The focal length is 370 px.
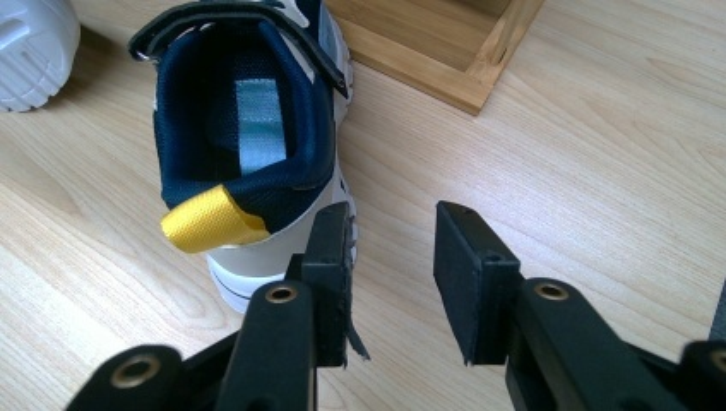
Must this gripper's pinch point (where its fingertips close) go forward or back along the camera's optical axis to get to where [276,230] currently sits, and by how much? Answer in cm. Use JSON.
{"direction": "forward", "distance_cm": 2.8}

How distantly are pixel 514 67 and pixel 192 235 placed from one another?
237mm

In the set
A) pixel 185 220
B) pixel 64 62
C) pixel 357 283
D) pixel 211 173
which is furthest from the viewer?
pixel 64 62

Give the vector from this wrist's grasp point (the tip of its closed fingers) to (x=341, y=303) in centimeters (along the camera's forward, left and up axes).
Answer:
(-3.7, 1.3, -1.3)

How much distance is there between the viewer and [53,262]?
0.708 ft

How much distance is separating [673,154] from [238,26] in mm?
264

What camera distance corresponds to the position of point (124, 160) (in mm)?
238

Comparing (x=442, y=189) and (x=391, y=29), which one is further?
(x=391, y=29)

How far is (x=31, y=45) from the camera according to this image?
21.8cm

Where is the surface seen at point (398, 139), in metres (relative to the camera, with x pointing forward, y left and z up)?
(0.238, -0.023, 0.042)

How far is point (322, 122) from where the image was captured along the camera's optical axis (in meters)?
0.154

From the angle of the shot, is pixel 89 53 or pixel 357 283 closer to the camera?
pixel 357 283

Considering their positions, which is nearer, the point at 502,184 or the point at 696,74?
the point at 502,184

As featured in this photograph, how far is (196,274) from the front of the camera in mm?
211

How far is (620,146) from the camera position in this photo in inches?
9.11

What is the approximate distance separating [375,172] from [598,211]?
5.24 inches

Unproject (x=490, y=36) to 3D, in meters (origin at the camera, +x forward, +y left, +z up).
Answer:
(0.252, -0.087, 0.115)

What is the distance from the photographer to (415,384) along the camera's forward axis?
188 millimetres

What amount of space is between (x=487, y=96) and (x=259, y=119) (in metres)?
0.145

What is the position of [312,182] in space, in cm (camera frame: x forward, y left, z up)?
(14.0, 1.9, 0.9)

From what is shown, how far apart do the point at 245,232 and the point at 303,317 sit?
0.059 meters

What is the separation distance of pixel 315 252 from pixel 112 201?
209 millimetres

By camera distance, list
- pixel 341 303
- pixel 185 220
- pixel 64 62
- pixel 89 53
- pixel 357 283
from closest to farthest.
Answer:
1. pixel 341 303
2. pixel 185 220
3. pixel 357 283
4. pixel 64 62
5. pixel 89 53

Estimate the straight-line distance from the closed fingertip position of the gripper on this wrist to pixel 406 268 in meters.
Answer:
0.102

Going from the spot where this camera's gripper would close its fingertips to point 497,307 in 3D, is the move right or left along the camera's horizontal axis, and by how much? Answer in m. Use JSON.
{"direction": "right", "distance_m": 0.018}

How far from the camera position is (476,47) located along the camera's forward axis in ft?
0.838

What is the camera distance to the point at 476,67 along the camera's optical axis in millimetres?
243
